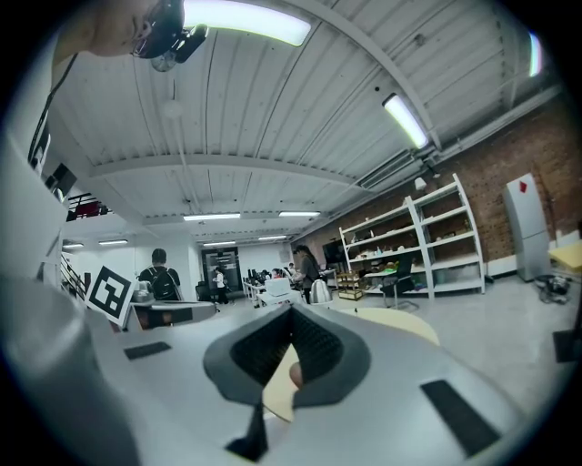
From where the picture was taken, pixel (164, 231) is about 333.9 centimeters away.
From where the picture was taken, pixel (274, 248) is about 578.7 centimeters away.
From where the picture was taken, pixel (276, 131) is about 150.7 centimeters away.
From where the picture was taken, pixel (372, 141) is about 180.9 centimeters away.
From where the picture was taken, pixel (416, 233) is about 235.7 centimeters away.
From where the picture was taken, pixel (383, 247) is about 311.3 centimeters away.
